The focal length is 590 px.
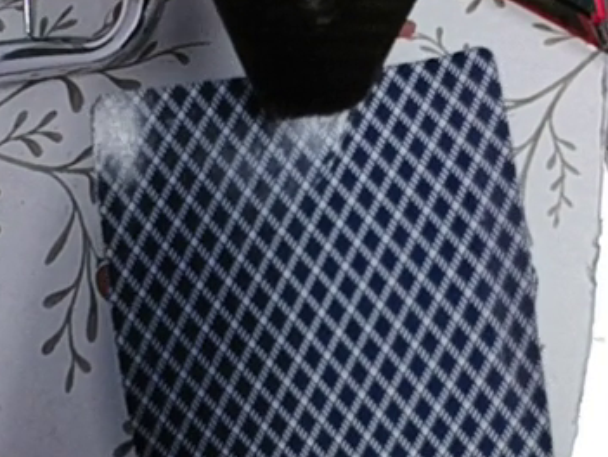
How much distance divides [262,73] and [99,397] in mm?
78

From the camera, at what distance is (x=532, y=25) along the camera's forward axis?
0.131m

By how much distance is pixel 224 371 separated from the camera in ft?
0.263

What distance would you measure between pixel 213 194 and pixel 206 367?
0.95 inches

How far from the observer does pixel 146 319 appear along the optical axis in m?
0.082

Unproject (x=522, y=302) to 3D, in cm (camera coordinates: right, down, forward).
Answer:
(3.0, 1.0, 7.7)

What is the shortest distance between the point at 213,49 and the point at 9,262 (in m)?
0.070

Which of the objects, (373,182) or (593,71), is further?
(593,71)

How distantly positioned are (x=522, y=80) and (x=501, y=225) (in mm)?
64

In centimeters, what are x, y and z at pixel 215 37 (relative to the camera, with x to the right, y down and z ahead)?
(-2.2, -4.7, 13.9)

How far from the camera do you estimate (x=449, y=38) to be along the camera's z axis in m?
0.132

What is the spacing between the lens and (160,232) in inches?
3.24

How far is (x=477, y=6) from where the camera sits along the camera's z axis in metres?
0.134

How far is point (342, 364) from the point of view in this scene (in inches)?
3.09

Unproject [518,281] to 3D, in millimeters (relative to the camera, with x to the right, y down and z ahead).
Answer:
(29, 7, 77)

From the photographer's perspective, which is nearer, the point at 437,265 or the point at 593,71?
the point at 437,265

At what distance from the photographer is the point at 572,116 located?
0.123 metres

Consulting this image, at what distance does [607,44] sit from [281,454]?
0.117 meters

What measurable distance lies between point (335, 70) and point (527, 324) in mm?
44

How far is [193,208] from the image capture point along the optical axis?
3.22 inches
